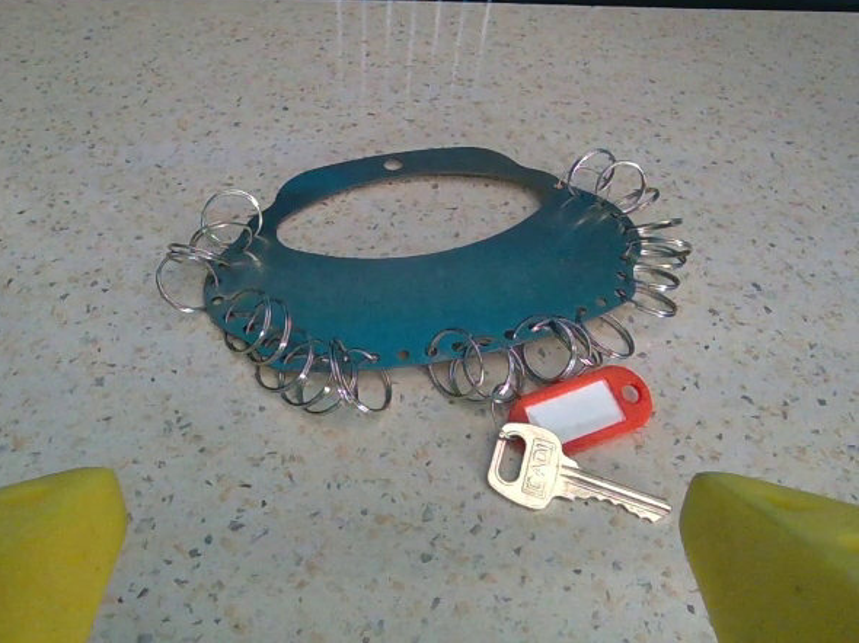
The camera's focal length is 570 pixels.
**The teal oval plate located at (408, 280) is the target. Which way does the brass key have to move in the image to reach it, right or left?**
Left.

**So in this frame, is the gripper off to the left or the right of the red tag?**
Left.

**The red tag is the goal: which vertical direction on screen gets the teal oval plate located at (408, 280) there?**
Down.

